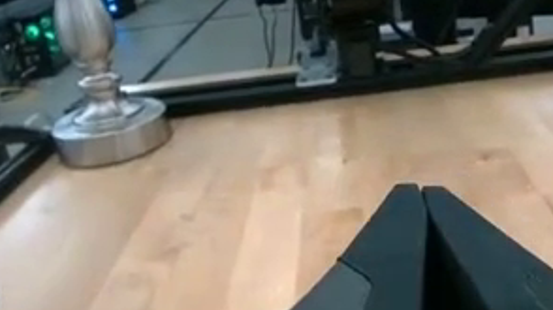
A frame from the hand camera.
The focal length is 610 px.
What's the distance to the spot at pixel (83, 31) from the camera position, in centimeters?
65.0 cm
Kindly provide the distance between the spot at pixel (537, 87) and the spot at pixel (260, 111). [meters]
0.325 m
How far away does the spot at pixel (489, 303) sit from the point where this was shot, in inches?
2.5 in
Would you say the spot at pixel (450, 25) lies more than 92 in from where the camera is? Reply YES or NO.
NO
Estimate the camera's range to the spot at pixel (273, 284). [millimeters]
415 mm
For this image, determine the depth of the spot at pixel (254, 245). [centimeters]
46.6 cm
